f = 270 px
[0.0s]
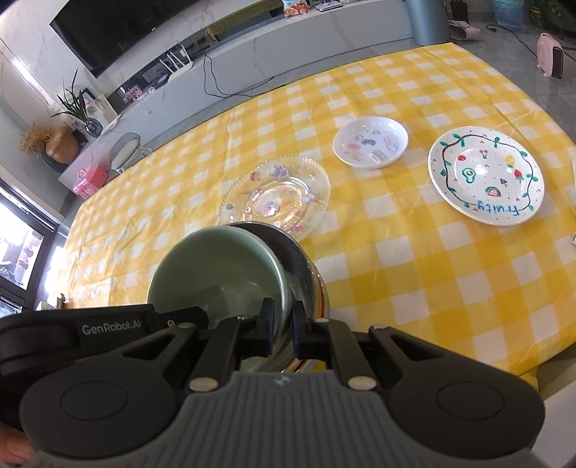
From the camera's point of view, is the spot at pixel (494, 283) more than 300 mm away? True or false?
false
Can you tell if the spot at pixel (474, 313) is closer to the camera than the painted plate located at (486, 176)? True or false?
true
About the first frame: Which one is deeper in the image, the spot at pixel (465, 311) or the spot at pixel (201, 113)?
spot at pixel (201, 113)
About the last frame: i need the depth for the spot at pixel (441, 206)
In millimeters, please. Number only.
232
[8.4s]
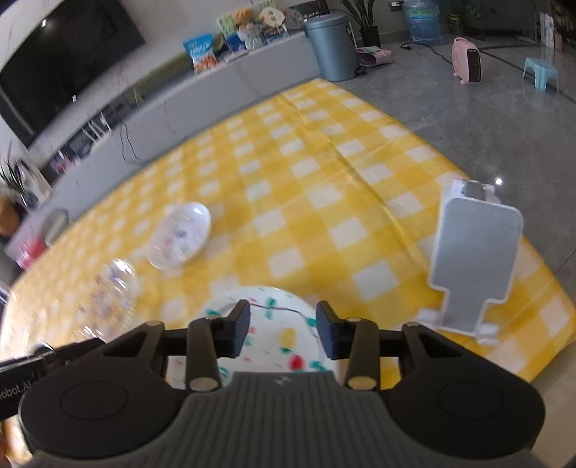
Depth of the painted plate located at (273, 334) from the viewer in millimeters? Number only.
197
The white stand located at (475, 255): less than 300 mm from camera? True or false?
true
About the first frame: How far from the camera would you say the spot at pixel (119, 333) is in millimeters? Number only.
96
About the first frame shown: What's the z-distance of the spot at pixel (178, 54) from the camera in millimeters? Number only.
1341
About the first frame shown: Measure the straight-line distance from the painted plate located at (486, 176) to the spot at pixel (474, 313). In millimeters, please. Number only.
145
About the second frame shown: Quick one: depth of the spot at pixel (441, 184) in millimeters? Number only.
228
